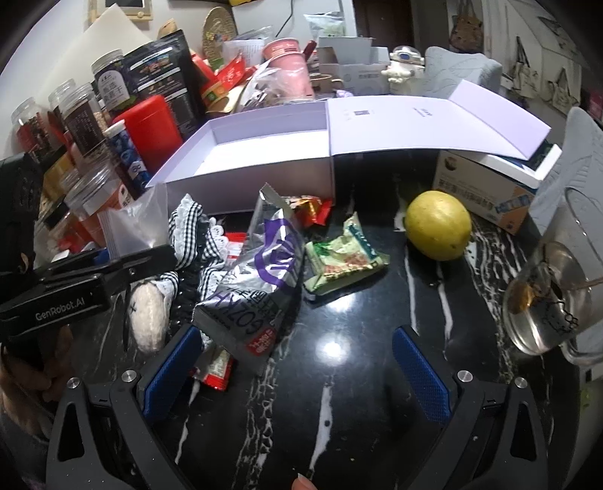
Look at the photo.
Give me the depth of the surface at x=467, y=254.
Roughly 17.4 cm

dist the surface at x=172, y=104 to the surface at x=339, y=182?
Roughly 35.0 cm

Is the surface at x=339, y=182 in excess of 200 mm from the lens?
Yes

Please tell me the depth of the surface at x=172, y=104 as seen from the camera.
Roughly 31.8 cm

